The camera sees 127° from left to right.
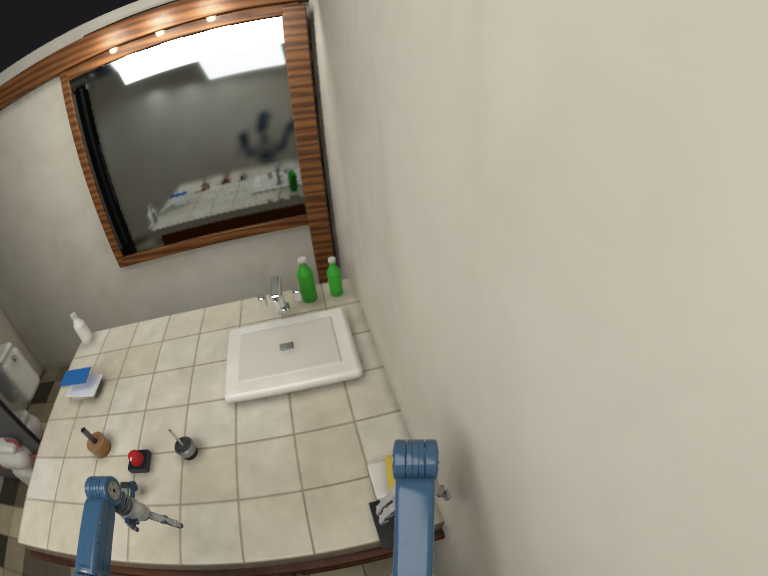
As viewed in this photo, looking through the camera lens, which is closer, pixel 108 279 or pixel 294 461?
pixel 294 461

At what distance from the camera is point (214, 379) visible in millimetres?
1315

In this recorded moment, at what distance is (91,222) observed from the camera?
188.8cm

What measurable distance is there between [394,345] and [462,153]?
75.3 centimetres

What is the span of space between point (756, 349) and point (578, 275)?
0.15 m

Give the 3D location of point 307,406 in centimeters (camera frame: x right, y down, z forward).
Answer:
(-28.3, 43.9, 121.3)

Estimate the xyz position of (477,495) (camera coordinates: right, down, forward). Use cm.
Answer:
(17.5, 38.8, 55.3)

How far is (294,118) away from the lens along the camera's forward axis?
173.9 centimetres

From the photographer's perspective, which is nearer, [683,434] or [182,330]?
[683,434]

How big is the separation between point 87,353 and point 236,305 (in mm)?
969

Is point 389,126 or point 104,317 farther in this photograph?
point 104,317

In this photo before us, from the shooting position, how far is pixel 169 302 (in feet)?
8.07

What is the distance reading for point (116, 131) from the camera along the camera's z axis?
62.98 inches

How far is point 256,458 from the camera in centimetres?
103.1

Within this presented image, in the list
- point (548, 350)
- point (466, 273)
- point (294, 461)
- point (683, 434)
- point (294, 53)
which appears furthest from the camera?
point (294, 53)

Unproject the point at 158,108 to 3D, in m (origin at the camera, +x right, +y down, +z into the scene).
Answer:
(-1.398, -1.113, 1.631)

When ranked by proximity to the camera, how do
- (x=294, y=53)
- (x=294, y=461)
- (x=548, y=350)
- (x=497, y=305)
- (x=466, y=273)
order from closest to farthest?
(x=548, y=350) → (x=497, y=305) → (x=466, y=273) → (x=294, y=461) → (x=294, y=53)

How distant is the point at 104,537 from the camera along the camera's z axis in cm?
40.6

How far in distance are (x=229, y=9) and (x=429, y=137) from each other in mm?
1909

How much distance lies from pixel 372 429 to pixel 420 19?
114.4cm

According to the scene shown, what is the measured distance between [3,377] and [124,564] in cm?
181.8

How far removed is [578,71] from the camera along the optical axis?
18.4 centimetres

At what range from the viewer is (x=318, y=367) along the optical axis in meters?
1.30
